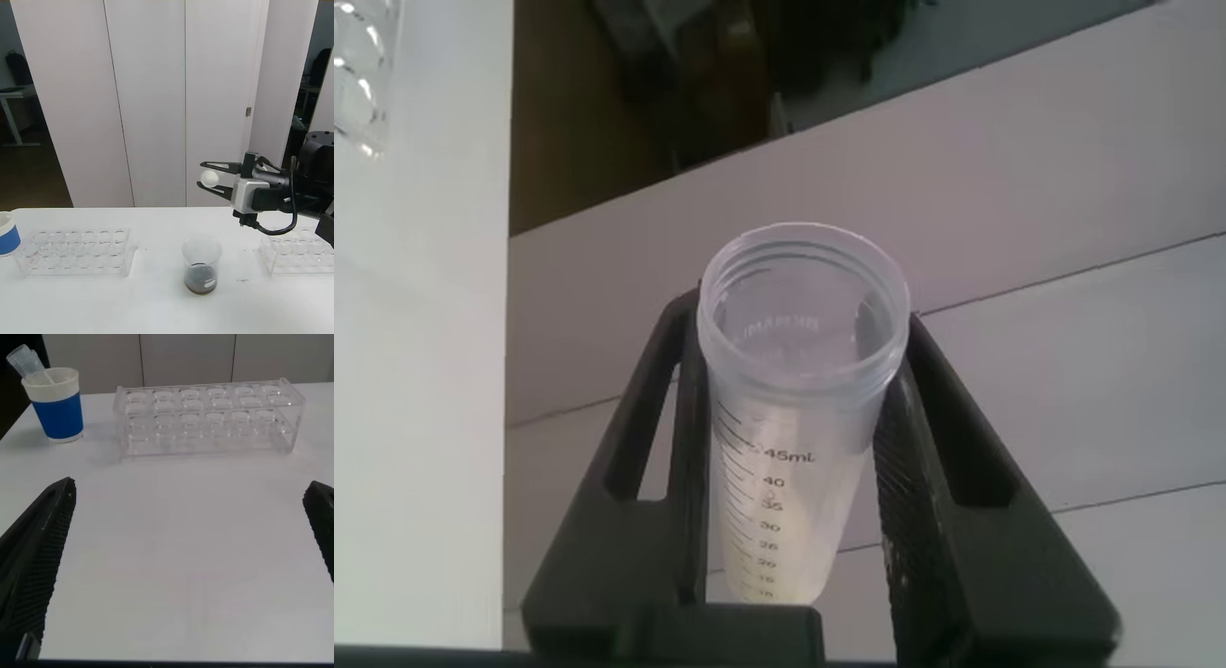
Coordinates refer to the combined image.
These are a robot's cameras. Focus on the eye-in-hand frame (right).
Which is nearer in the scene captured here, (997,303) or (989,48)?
(997,303)

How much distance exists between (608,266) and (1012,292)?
2.587 feet

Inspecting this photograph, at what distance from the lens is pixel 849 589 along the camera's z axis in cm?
97.0

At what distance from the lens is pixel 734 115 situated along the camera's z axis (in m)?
3.470

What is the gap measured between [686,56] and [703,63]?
98 millimetres

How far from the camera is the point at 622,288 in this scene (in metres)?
1.226

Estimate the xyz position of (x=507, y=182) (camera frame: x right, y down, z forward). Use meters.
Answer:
(-0.223, -0.124, 0.479)

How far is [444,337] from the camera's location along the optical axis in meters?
0.364

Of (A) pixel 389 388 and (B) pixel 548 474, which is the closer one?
(A) pixel 389 388

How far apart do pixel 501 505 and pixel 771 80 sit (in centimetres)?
378.8

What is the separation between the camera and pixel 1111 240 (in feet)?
3.636

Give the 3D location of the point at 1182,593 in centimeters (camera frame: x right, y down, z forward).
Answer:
(57.5, 37.2, 89.6)

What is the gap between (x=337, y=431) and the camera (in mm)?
275

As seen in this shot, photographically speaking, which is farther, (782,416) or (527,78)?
(527,78)

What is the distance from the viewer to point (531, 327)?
4.162ft

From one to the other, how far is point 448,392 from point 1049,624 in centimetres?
36.8

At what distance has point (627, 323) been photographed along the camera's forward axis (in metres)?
1.247
